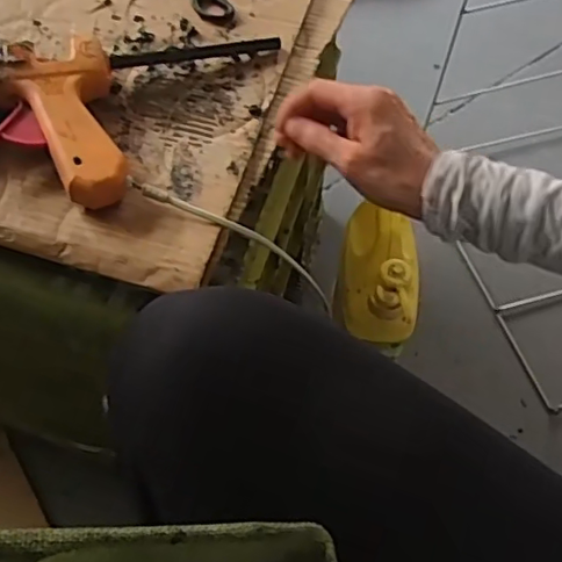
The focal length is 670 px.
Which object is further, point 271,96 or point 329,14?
point 329,14

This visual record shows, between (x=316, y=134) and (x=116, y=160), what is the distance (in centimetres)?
14.7

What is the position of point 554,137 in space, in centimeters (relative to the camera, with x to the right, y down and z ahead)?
(40.7, -21.4, 101.4)

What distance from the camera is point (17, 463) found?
2.379 feet

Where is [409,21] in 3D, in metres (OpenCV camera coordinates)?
(0.225, -0.456, 1.178)

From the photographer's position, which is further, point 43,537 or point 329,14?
point 329,14

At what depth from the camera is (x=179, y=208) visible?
486 mm

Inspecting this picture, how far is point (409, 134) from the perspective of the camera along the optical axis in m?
0.43

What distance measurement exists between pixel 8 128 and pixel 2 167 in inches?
1.21

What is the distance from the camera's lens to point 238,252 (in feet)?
1.70

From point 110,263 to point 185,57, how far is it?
209 millimetres

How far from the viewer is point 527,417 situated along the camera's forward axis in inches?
31.30

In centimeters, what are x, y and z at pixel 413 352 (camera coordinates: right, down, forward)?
(16.3, 8.8, 83.4)

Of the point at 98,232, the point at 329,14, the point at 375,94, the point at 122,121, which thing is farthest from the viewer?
the point at 329,14

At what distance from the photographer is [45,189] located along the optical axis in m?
0.50

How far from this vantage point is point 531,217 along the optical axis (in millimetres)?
404

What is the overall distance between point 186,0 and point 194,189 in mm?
223

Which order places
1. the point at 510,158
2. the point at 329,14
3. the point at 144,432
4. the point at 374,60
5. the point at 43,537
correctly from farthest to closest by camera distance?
the point at 374,60
the point at 510,158
the point at 329,14
the point at 144,432
the point at 43,537

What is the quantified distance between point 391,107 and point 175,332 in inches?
7.92

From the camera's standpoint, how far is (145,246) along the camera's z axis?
1.544ft

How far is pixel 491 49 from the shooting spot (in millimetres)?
1168

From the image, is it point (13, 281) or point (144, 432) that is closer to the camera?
point (144, 432)

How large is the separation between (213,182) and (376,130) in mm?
143
